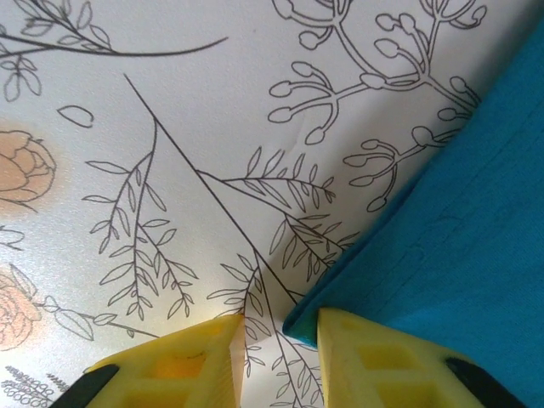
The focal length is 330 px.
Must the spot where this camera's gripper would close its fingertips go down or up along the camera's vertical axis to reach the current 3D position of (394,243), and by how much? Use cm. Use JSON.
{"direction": "up", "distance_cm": 2.4}

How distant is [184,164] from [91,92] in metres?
0.024

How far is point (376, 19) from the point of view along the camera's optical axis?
68mm

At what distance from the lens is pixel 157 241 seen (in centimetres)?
8.1

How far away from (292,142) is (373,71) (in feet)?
0.076

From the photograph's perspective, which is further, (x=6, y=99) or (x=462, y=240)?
(x=462, y=240)

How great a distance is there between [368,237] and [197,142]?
1.91 inches

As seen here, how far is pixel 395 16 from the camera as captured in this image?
0.225 ft

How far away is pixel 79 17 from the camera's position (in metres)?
0.063

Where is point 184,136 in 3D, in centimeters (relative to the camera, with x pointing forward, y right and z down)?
(7.3, -2.0, -1.5)

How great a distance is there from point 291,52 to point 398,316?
76 mm

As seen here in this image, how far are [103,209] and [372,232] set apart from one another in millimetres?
66

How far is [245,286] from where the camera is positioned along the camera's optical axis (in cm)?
8.8

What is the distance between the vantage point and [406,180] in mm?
82

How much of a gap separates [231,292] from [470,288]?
0.067 m

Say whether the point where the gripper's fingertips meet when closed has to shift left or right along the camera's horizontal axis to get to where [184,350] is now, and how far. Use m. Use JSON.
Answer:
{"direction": "left", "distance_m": 0.022}

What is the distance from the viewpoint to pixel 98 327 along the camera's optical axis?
0.088 m

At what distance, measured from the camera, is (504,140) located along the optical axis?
7.8cm

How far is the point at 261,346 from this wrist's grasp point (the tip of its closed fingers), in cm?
0.9

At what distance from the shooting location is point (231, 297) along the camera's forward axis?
0.089 metres

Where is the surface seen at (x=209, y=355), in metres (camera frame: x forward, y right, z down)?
(0.067, -0.013, 0.031)

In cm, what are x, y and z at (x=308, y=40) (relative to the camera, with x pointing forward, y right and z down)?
(6.8, 0.7, -3.4)

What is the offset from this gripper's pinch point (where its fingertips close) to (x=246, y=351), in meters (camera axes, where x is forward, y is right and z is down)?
(0.002, -0.010, 0.008)
